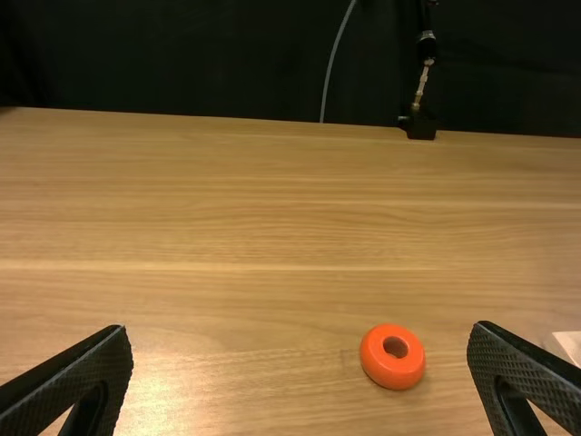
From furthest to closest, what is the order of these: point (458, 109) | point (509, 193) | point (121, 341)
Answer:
point (458, 109)
point (509, 193)
point (121, 341)

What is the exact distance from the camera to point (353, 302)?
0.945 feet

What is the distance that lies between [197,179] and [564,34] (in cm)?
72.0

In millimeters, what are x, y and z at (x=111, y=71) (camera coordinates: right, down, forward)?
(-323, -257, 623)

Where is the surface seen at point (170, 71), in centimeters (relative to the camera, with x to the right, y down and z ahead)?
(-22.1, -25.9, 63.2)

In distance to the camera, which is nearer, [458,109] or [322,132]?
[322,132]

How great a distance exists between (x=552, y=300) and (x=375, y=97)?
0.485 metres

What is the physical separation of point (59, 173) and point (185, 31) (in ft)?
1.101

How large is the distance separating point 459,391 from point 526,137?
0.581 meters

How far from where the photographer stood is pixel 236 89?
663mm

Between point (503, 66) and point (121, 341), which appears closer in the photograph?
point (121, 341)

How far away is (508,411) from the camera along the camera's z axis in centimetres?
6.6

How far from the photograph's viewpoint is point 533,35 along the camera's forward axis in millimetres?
652

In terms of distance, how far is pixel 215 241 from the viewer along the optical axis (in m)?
0.335

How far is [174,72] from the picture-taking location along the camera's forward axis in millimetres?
634

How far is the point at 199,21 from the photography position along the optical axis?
0.590 metres

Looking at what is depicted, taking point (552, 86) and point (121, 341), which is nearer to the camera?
point (121, 341)

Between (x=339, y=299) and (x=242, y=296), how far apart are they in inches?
3.10

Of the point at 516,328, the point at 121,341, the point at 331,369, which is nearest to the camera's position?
the point at 121,341

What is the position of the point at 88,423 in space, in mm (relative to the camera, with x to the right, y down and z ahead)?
(-39, 39, 66)

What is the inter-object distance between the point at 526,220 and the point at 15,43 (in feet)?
2.680

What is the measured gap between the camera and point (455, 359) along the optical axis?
25.3 cm

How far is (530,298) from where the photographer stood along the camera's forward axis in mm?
310
